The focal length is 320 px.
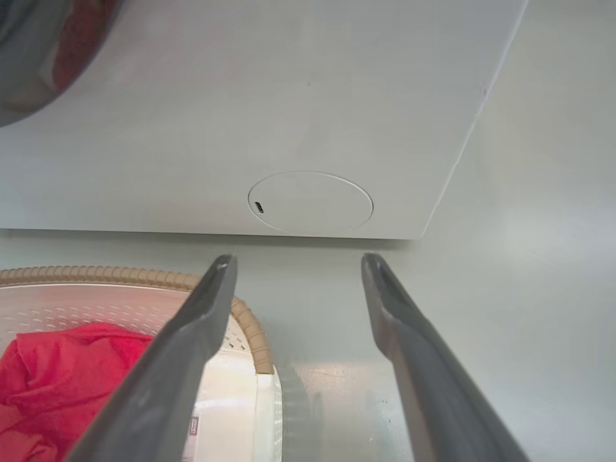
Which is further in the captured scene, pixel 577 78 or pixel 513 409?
pixel 577 78

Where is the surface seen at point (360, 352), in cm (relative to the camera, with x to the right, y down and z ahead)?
(5.8, 13.3, 33.4)

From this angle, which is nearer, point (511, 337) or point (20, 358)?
point (20, 358)

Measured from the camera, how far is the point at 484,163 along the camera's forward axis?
0.445 metres

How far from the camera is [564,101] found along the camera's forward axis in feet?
1.554

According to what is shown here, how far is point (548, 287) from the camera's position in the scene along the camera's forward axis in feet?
1.159

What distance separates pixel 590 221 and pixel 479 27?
13.75 inches

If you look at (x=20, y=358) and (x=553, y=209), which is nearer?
(x=20, y=358)

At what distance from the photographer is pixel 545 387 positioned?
30.7 centimetres

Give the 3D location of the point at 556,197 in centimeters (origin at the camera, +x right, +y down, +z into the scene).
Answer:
(32.2, -4.4, 40.4)

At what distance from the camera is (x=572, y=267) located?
1.179ft

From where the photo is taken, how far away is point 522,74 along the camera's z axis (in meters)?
0.509

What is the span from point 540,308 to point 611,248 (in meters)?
0.122

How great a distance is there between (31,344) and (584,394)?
503mm

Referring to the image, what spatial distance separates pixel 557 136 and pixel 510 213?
6.04 inches

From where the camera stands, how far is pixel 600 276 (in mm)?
349

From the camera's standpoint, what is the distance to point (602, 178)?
40.6cm
